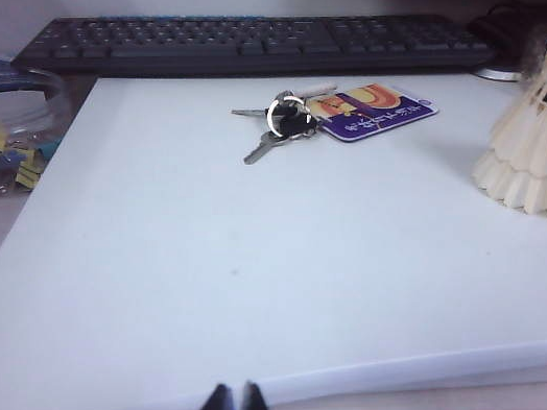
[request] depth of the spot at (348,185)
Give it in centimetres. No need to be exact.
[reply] 31 cm.
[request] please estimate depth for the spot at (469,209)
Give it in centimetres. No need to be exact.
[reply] 29 cm.
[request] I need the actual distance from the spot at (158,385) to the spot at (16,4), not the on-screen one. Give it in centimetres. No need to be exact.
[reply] 51 cm.
